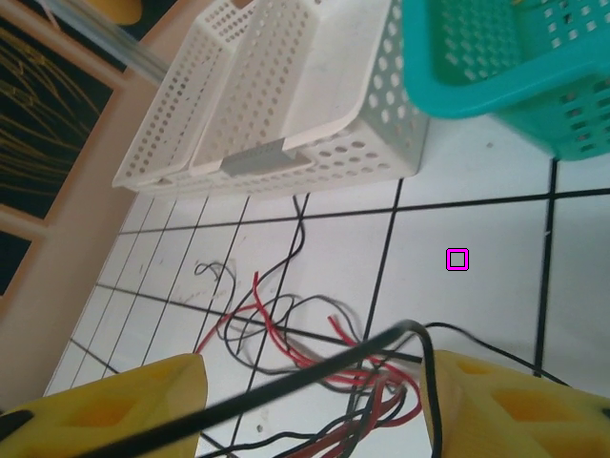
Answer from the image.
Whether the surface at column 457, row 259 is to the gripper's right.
yes
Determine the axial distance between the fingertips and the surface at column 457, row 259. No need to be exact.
0.13 metres
